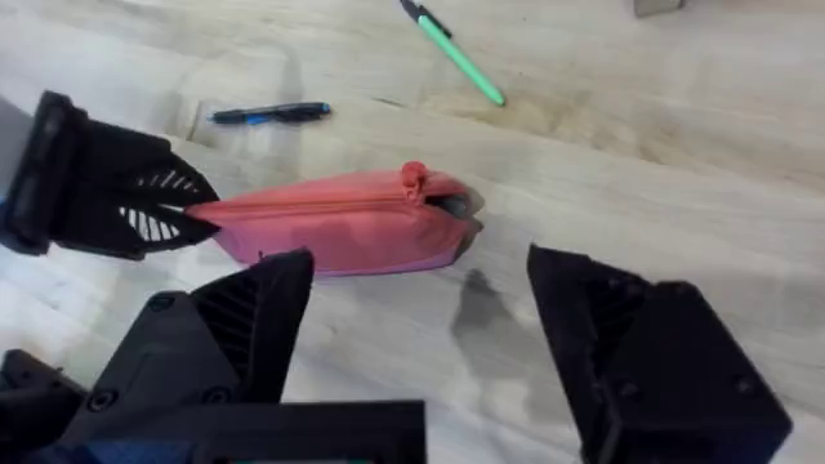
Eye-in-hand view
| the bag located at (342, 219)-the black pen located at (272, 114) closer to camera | bag |
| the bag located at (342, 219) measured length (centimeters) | 21.9 |
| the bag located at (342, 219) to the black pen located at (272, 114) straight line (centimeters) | 18.9 |
